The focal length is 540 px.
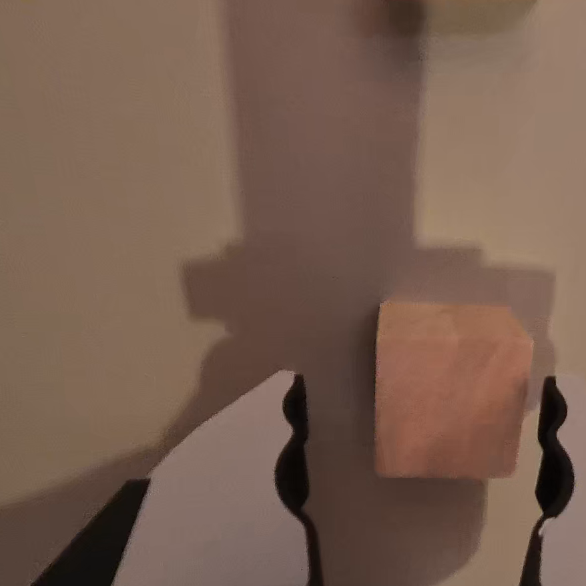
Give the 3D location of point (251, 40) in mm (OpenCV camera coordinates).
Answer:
(-6, -60, 160)

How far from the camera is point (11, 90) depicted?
17.4 centimetres

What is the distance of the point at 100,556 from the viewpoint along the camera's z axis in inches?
3.10

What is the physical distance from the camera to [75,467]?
0.643 feet

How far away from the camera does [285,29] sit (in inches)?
6.20

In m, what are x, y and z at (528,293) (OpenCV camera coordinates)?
(0.072, 0.000, 0.156)

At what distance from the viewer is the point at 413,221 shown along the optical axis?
160mm

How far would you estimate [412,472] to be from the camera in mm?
134

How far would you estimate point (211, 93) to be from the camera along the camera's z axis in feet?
0.538

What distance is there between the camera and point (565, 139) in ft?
0.484

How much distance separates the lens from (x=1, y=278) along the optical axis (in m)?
0.185
